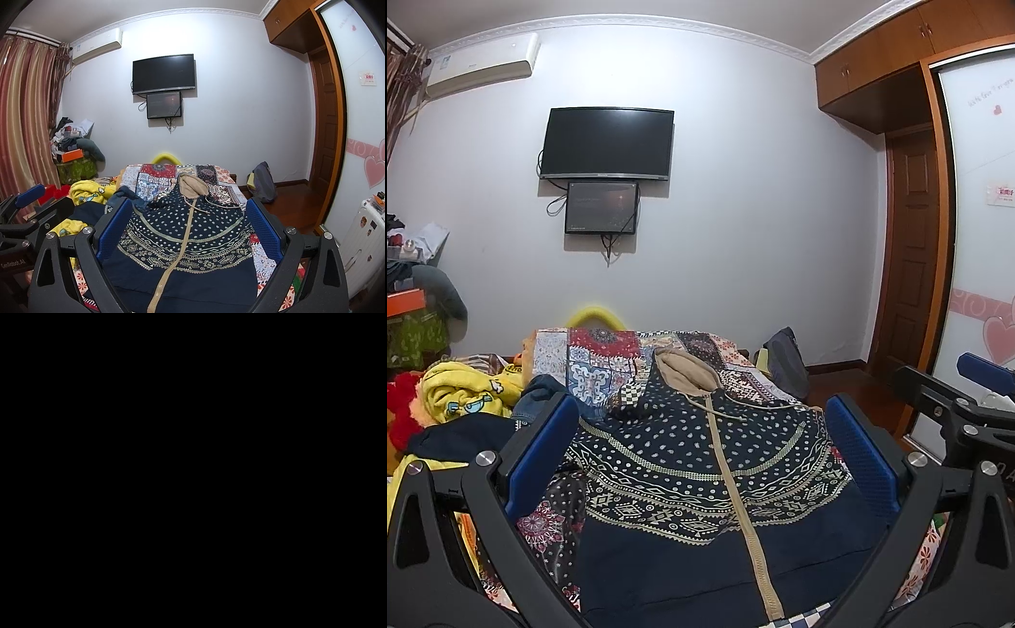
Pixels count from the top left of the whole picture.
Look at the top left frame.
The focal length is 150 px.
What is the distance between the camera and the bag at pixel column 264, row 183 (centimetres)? The bag at pixel column 264, row 183 sits about 154.3 centimetres away.
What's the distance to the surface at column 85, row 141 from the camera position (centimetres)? Its depth is about 150.3 centimetres.
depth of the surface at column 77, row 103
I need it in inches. About 63.7 inches from the camera.
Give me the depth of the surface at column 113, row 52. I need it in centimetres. Roughly 143.8 centimetres from the viewpoint.
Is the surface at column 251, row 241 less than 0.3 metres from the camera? No
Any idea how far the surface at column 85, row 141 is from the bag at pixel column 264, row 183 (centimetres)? About 219.3 centimetres, straight-line.
